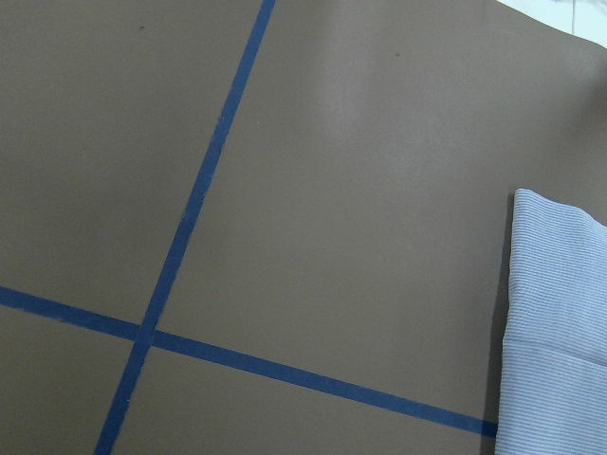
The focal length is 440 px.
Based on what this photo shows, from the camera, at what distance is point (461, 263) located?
0.348m

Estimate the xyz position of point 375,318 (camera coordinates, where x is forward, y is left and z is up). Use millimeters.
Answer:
(316, -51, -64)

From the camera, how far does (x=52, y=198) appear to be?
27.9 cm

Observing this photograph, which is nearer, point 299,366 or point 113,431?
point 113,431

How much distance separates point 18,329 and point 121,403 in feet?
0.241

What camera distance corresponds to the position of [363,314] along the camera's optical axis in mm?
314

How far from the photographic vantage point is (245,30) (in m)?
0.353

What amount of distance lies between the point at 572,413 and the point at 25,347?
379 millimetres

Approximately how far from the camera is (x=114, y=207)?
288 millimetres

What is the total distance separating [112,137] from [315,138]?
14.6 cm

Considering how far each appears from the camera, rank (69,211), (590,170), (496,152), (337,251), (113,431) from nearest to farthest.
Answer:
(113,431), (69,211), (337,251), (496,152), (590,170)

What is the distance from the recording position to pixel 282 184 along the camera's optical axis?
0.325 m

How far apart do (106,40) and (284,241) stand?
19.4cm

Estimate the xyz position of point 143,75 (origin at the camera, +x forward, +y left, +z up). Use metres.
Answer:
(0.319, 0.116, 0.112)

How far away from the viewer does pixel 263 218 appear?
12.34 inches

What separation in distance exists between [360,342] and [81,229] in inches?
7.85

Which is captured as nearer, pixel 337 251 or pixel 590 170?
pixel 337 251

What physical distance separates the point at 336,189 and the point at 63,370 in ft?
0.704

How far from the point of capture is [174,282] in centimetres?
28.6

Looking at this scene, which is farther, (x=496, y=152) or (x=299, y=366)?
(x=496, y=152)

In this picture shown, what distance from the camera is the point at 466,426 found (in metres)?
0.312

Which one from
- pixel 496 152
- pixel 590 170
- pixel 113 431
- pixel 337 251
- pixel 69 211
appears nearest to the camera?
pixel 113 431

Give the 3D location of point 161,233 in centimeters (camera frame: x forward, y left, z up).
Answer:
(29.2, 9.4, -0.2)
